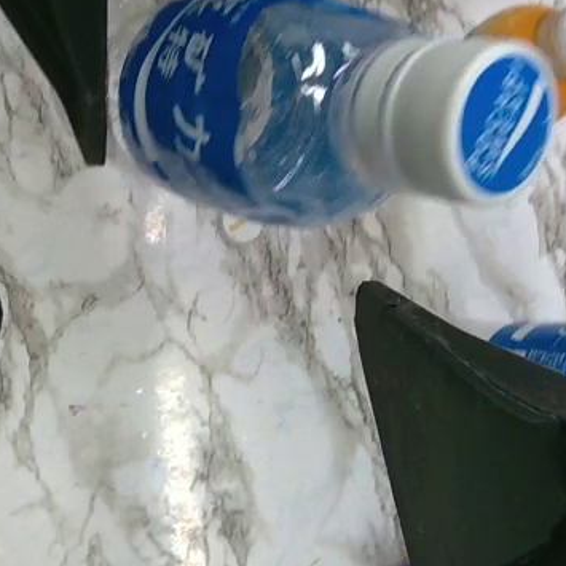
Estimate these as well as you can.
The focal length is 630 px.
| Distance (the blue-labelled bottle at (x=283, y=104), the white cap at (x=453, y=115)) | 3.9 cm |
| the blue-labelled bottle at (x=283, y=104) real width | 5.3 cm |
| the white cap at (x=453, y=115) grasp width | 3.5 cm |
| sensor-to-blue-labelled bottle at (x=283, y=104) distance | 13.2 cm |
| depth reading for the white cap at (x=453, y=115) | 10.2 cm |
